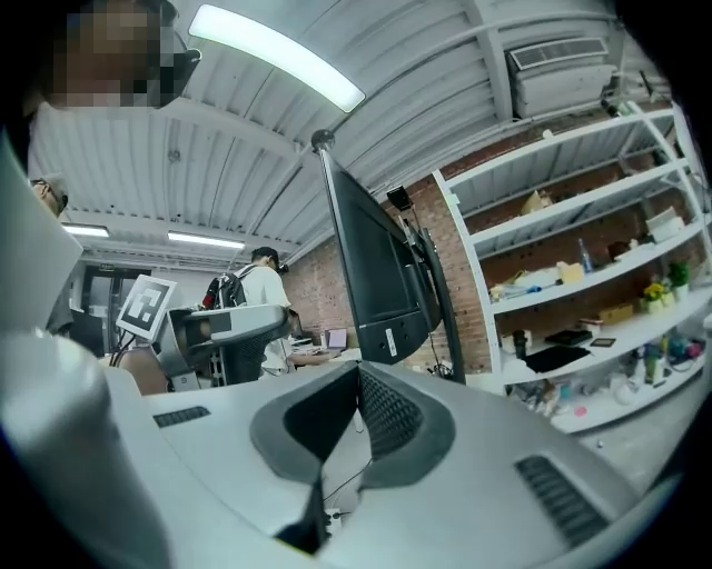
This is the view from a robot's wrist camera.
**Question:** Estimate how far pixel (211, 221) lies from pixel (432, 231) in the physical scene.
**Answer:** 3.18 m

**Question:** Let me know the depth of pixel (240, 246).
**Answer:** 2.38 m

**Question:** how far away is pixel (221, 209) from pixel (376, 159)
**Answer:** 2.26 m

**Question:** Is pixel (376, 159) located more distant from the camera compared to pixel (211, 221)? Answer yes or no.
**Answer:** No

**Question:** Find the distance between pixel (432, 231) and the camera.
**Answer:** 1.65 m

